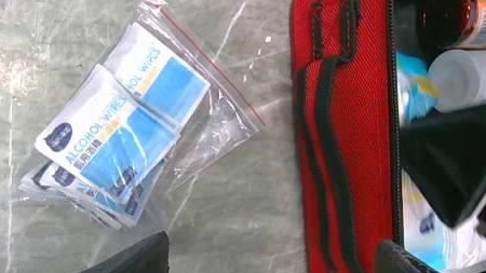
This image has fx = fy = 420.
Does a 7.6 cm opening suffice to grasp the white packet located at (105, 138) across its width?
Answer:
yes
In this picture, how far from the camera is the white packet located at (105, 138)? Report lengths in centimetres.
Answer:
about 20.4 cm
